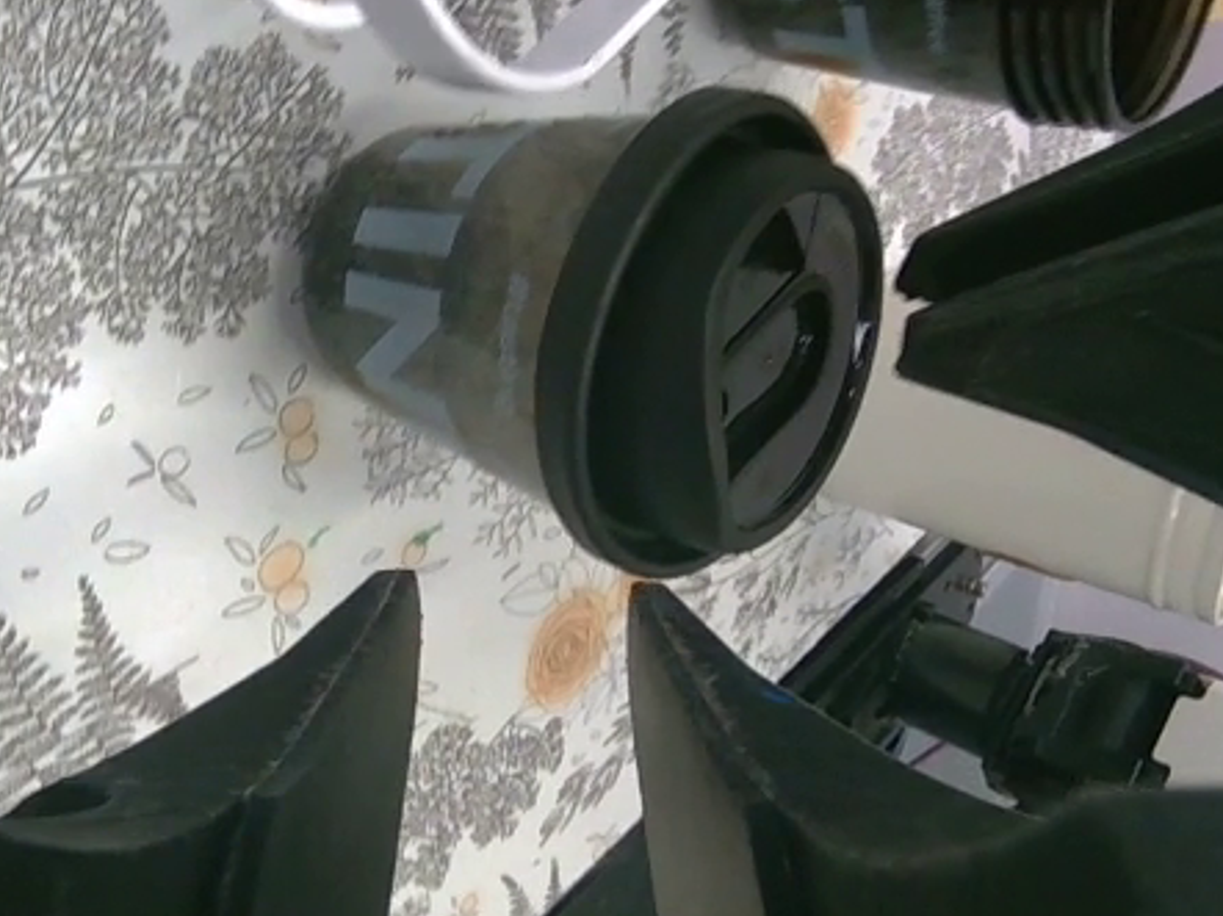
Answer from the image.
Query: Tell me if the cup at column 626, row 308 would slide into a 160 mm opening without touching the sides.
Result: yes
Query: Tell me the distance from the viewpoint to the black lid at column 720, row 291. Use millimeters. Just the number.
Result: 165
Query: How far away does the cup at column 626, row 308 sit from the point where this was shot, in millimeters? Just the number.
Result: 166
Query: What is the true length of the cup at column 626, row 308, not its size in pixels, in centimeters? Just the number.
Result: 10.8
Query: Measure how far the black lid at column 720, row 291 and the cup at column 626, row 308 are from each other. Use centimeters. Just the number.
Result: 1.4
